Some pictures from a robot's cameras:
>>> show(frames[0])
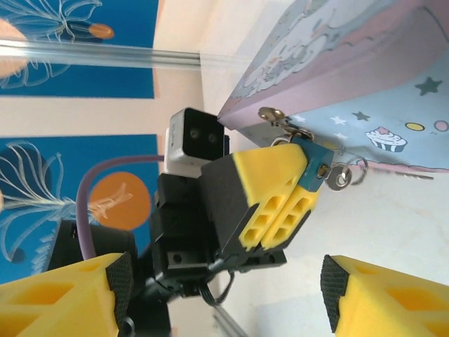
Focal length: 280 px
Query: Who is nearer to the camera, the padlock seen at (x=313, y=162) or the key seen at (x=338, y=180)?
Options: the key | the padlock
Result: the padlock
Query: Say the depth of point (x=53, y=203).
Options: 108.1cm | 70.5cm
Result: 70.5cm
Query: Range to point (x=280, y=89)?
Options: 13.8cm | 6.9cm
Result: 13.8cm
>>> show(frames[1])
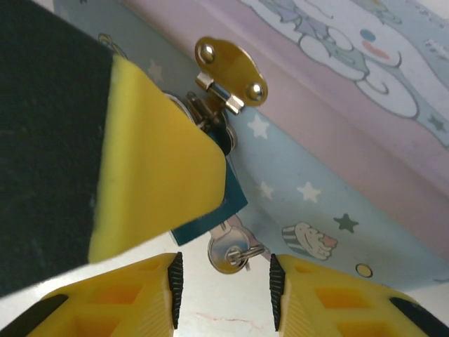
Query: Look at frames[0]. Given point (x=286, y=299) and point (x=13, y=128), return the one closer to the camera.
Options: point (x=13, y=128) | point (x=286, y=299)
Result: point (x=286, y=299)
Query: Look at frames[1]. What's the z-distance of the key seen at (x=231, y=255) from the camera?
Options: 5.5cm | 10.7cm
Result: 10.7cm
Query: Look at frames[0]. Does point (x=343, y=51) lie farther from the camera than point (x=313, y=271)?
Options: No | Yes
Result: No
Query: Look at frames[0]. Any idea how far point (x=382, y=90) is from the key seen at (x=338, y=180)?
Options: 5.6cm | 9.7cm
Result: 9.7cm
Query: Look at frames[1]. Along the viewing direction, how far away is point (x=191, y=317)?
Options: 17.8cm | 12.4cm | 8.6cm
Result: 17.8cm
